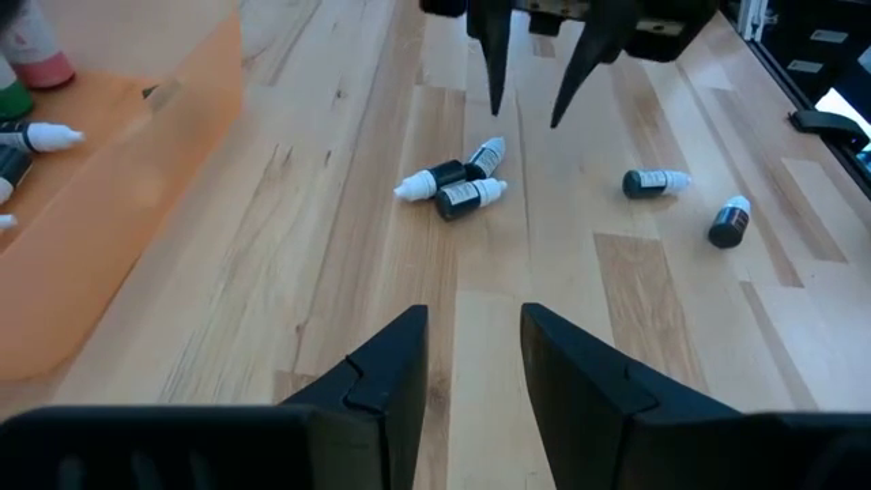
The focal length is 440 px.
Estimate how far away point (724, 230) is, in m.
0.283
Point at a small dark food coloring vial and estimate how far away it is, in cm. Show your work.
Position in the image: (648, 184)
Edges: (622, 184), (689, 184)
Size in pixels = 689 - 622 = 67 px
Real size ~ 5.0 cm
Depth = focal length * real size / size in pixels = 440 * 5.0 / 67 = 32.8 cm
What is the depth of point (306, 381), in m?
0.207
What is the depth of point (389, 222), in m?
0.275
